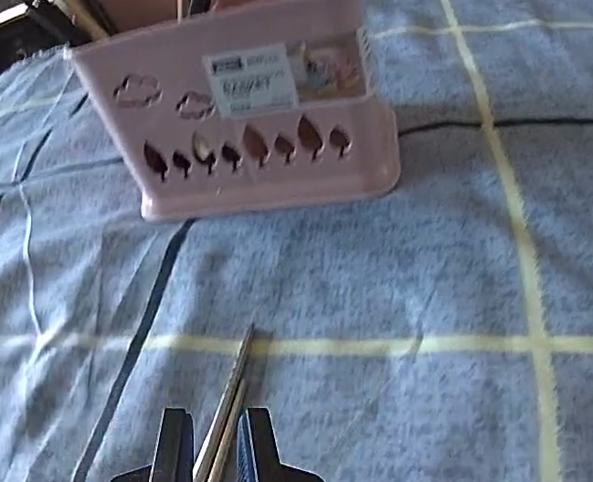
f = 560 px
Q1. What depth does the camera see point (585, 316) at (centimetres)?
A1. 20.0

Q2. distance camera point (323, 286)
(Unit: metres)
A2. 0.246

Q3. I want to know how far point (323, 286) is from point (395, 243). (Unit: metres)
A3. 0.039

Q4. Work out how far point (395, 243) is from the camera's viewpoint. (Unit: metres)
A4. 0.254

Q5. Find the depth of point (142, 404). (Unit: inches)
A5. 8.5

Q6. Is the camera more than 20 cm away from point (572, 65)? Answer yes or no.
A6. yes

